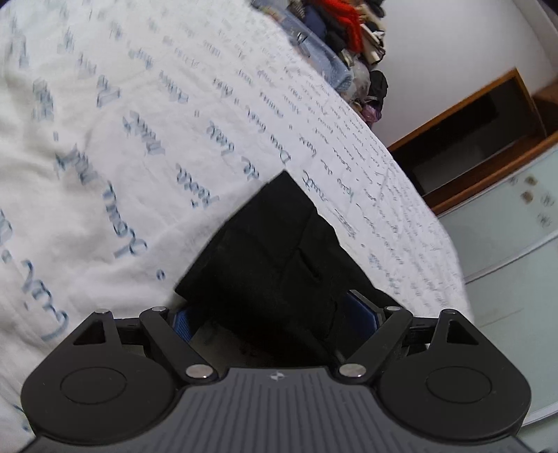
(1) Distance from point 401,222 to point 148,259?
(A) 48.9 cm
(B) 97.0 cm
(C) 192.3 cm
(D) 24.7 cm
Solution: A
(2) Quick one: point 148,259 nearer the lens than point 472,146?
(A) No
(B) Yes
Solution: B
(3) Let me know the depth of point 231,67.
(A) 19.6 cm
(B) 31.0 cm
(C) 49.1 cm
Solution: B
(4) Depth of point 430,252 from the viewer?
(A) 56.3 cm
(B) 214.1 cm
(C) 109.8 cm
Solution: A
